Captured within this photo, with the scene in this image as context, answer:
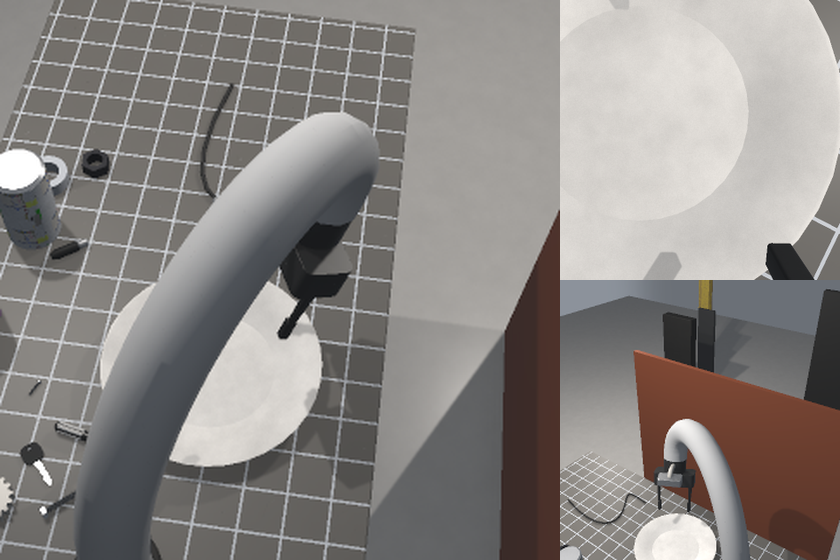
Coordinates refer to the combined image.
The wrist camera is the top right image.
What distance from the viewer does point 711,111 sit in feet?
0.76

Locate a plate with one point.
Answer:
[638, 111]

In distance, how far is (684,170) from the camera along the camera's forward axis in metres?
0.23

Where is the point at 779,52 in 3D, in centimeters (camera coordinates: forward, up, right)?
(23.0, 5.6, 5.1)

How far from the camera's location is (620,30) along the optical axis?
0.23 metres

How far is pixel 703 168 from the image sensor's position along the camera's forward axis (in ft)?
0.74

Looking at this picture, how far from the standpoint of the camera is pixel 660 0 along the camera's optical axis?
23.3cm

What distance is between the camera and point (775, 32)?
0.752 feet

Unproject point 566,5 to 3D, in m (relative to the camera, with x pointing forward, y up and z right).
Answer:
(0.224, 0.090, -0.089)

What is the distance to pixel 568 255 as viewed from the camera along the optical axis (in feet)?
0.67

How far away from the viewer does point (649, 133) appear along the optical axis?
0.23m
